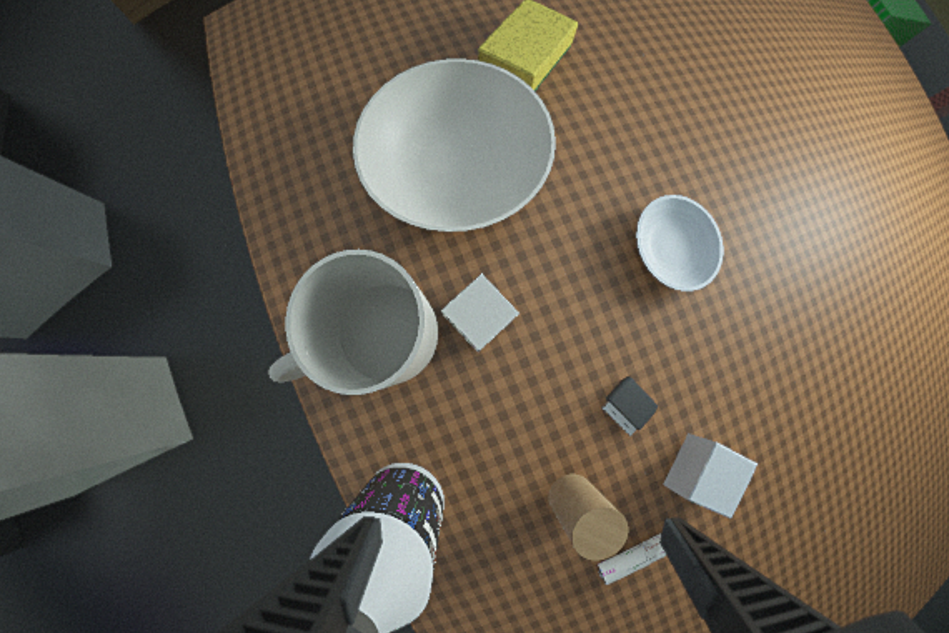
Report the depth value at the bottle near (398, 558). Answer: 19 centimeters
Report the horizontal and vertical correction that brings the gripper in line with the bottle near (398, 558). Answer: 5 centimeters to the left, 8 centimeters down
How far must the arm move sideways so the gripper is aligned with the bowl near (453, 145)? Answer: 4 centimeters to the left
